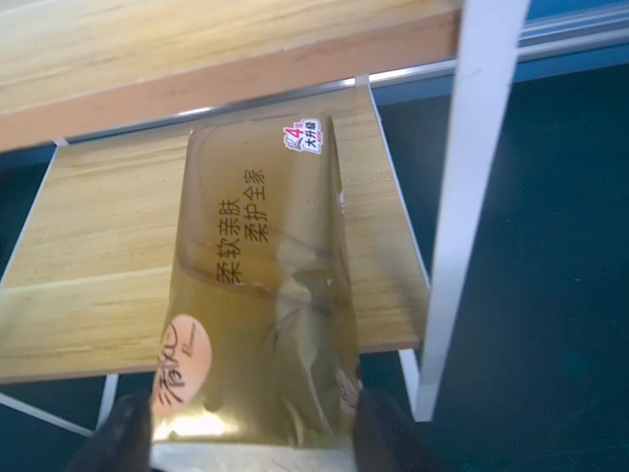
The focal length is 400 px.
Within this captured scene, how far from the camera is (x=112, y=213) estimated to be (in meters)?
0.299

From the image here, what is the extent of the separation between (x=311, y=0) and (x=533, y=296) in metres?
0.380

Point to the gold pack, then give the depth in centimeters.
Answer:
[260,278], 16.1 centimeters

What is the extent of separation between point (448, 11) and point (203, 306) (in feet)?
0.387

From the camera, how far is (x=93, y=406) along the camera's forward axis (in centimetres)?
38.2

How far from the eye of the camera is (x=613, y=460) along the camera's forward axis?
13.45 inches

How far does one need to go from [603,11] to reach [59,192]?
0.603 meters

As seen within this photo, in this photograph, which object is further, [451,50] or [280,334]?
[280,334]

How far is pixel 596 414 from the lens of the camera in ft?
1.171

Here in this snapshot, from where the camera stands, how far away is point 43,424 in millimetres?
375

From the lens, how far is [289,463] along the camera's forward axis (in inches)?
5.39

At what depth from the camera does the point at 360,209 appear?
0.276 m

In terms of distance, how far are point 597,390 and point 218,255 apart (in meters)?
0.338

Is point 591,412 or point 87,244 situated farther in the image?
point 591,412

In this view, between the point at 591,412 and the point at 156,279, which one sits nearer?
the point at 156,279

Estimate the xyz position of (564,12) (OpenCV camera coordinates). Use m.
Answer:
(0.285, -0.246, 0.506)

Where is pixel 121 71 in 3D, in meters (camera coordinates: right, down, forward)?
(-0.050, -0.040, 0.093)

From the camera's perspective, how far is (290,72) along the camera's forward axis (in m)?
0.095
